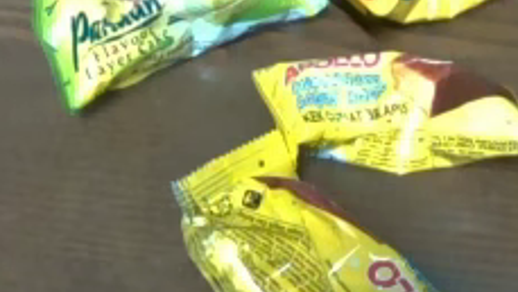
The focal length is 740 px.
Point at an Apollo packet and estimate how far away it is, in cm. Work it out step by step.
Pixel: (394, 112)
Opposite edges: (414, 58), (425, 168)
Span in the image = sqrt((425 - 414)^2 + (168 - 58)^2) = 111 px
Physical span ≈ 4.1 cm
Distance = focal length * physical span / span in the image = 740 * 4.1 / 111 = 27.3 cm
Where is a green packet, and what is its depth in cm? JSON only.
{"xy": [111, 37], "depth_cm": 29.3}
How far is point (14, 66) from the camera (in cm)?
32.5
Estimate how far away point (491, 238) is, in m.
0.251
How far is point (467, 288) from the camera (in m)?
0.239
